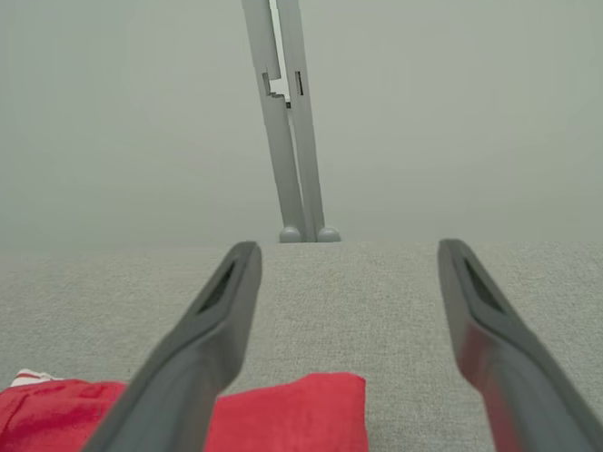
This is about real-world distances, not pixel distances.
The spot at (454, 177) is how far from the spot at (408, 151)? Tell me briefly.
Answer: Around 85 millimetres, point to point.
Checking: how far is the spot at (408, 151) from my camera right now? Tell me briefly.
Answer: About 692 millimetres.
At what distance from the camera does the spot at (290, 198) appear? Answer in a sentence.
Answer: It's 780 millimetres away.
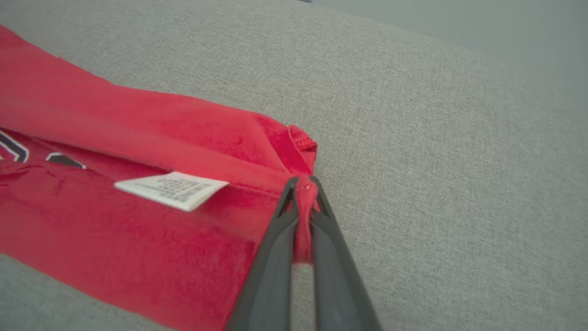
The spot at (416, 228) is how far from the spot at (463, 215)? Tell me briefly.
Answer: Around 42 millimetres, point to point.
Checking: how far is the spot at (416, 228) from my camera right now? Tell me briefly.
Answer: About 159 millimetres.
At what distance from the camera does the spot at (463, 215) appear? Answer in a sentence.
Answer: It's 167 millimetres away.
